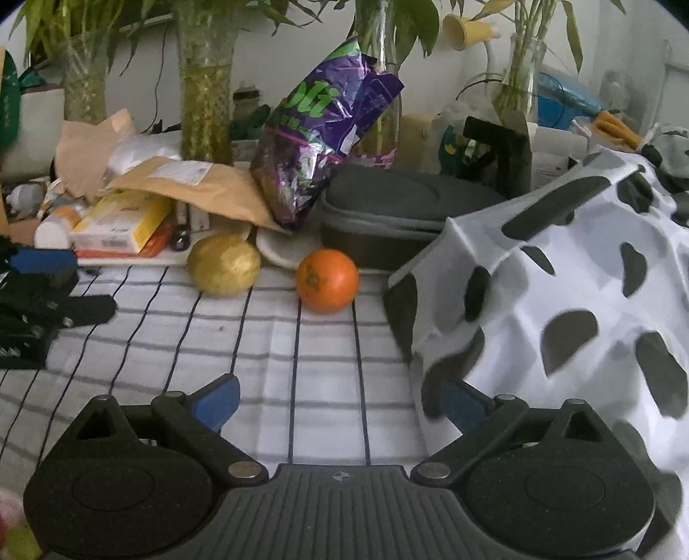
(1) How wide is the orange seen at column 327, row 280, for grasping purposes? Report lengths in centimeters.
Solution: The orange seen at column 327, row 280 has a width of 5 centimeters.
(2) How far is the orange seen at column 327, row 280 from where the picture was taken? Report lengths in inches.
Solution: In this image, the depth of the orange seen at column 327, row 280 is roughly 9 inches.
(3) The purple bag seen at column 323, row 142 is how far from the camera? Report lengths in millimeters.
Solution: From where the picture was taken, the purple bag seen at column 323, row 142 is about 302 millimeters away.
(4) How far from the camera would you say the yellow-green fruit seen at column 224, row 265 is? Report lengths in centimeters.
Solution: The yellow-green fruit seen at column 224, row 265 has a depth from the camera of 25 centimeters.
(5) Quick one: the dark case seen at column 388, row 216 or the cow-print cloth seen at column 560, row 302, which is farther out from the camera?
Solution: Between the cow-print cloth seen at column 560, row 302 and the dark case seen at column 388, row 216, the greater distance from the camera belongs to the dark case.
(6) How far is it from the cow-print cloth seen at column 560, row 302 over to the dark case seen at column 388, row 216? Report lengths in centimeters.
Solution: The cow-print cloth seen at column 560, row 302 and the dark case seen at column 388, row 216 sit about 15 centimeters from each other.
